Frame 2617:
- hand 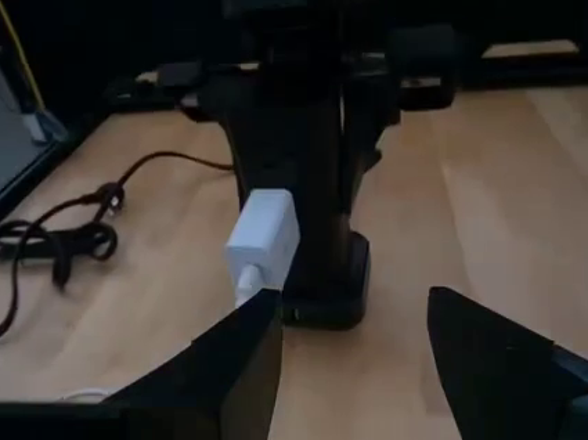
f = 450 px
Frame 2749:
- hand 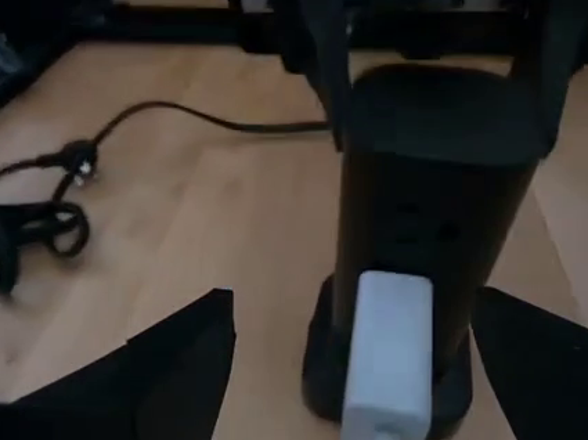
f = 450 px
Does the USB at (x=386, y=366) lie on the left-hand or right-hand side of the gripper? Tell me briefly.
I'm going with right.
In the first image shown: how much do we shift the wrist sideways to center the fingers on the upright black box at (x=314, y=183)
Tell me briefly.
0.8 cm left or so.
